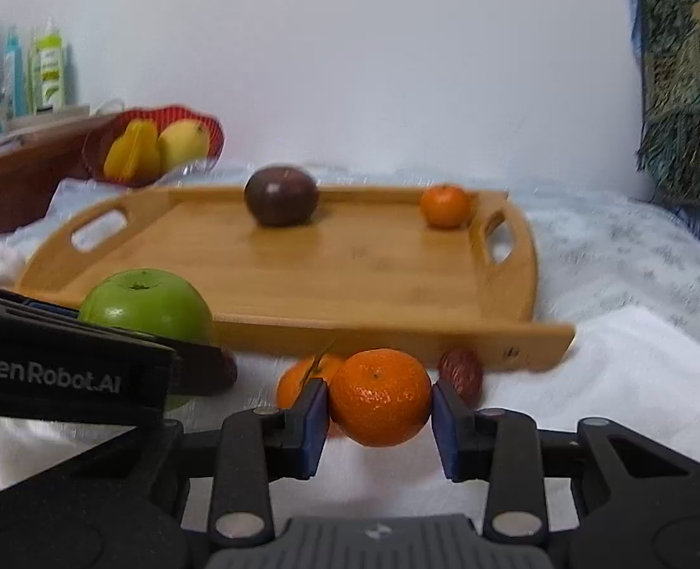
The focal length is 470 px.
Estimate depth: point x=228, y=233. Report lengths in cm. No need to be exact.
Its depth is about 40cm.
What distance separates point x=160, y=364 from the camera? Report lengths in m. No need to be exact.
0.10m from the camera.
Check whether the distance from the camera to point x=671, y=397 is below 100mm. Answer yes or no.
No.
